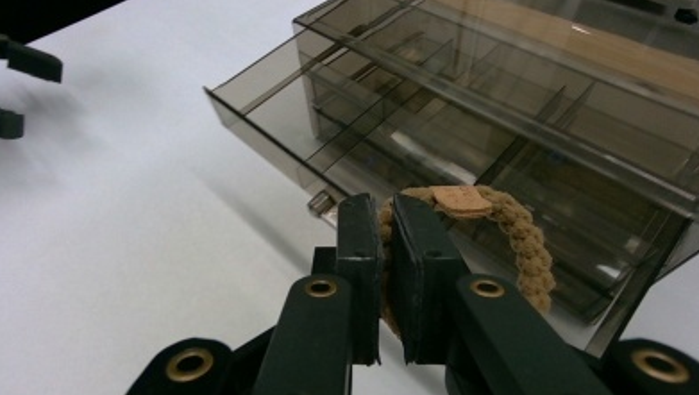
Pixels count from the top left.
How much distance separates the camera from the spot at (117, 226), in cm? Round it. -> ~29 centimetres
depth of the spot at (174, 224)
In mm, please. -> ~284 millimetres
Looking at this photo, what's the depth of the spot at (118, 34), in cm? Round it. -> ~46 centimetres
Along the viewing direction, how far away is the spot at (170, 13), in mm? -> ~476 millimetres
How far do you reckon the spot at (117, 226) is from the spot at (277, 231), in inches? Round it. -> ~5 inches
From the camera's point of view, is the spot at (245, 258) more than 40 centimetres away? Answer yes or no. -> No
